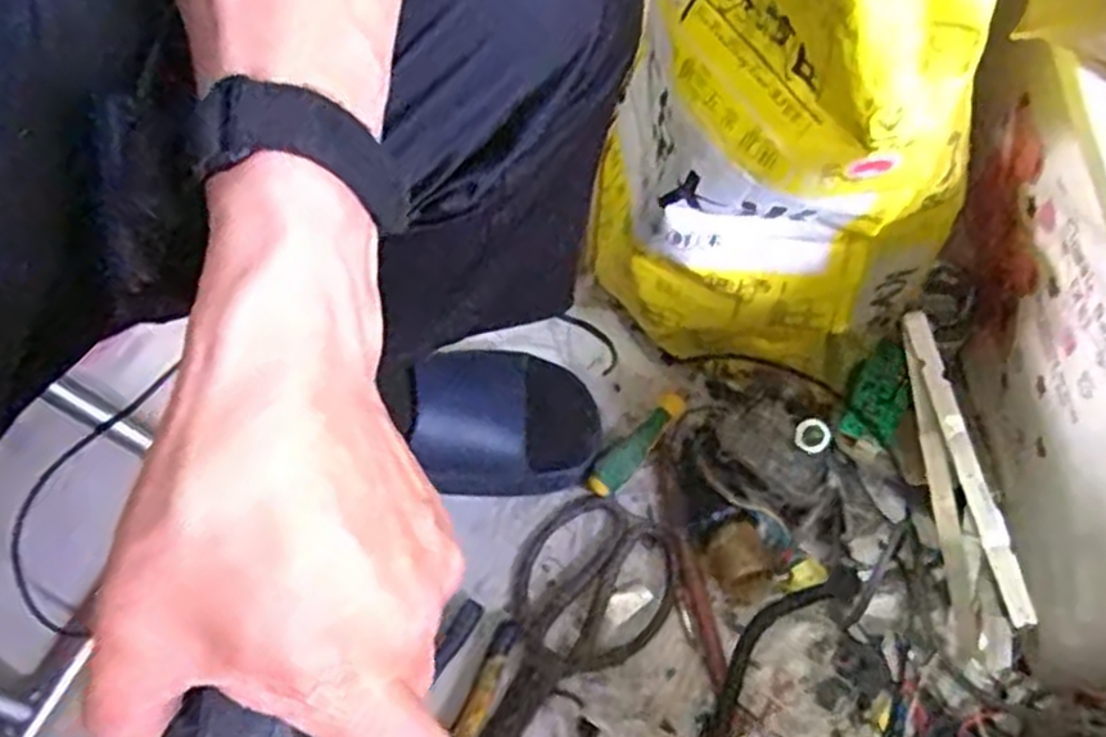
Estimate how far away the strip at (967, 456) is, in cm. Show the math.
Edge pixels: (908, 313), (1026, 628)
True size ~ 22.2 cm
Size in pixels = sqrt((1026 - 908)**2 + (628 - 313)**2) = 336 px
Focal length ~ 900 px
Depth = focal length * true size / size in pixels = 900 * 22.2 / 336 = 59.5 cm
